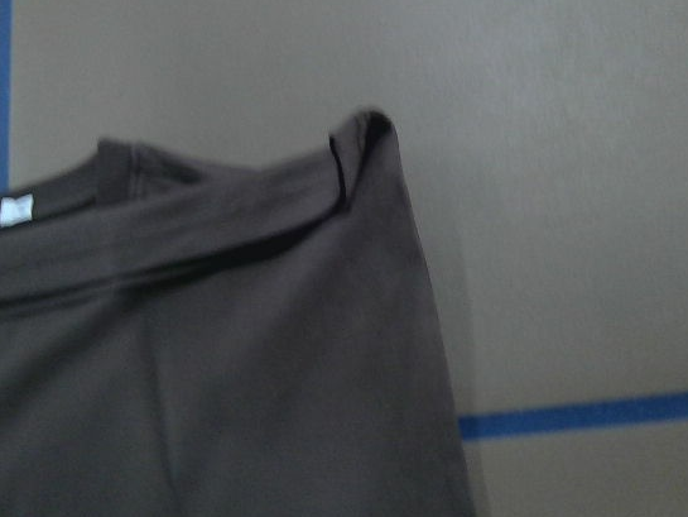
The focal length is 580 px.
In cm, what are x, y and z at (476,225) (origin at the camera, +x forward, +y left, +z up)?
(24.7, -5.6, 1.4)

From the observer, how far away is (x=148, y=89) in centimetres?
29.7

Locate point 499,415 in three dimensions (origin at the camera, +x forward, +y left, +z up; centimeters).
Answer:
(23.1, -6.0, -6.1)

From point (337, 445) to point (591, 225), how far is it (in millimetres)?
134

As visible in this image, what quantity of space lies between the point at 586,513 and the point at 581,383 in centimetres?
4.6

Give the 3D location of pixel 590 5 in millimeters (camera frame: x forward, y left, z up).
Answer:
(255, -107, 110)

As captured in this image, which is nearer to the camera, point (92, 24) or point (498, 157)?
point (498, 157)

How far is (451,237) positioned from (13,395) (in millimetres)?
220

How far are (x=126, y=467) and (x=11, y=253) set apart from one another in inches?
4.96

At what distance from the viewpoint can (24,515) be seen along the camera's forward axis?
0.862 ft

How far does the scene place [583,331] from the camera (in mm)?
230

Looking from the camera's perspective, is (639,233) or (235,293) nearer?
(639,233)

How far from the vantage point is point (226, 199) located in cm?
27.3

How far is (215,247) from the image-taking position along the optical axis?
0.880ft

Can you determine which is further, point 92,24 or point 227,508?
point 92,24

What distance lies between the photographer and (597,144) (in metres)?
0.243

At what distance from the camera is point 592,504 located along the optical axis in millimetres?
218

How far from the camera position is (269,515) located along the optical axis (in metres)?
0.238

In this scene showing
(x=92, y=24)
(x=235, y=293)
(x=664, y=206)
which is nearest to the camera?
(x=664, y=206)

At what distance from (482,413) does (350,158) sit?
12.0 centimetres

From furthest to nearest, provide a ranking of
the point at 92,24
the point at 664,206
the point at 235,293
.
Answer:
the point at 92,24
the point at 235,293
the point at 664,206

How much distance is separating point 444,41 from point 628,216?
0.363 ft

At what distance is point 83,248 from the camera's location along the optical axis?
0.285 metres
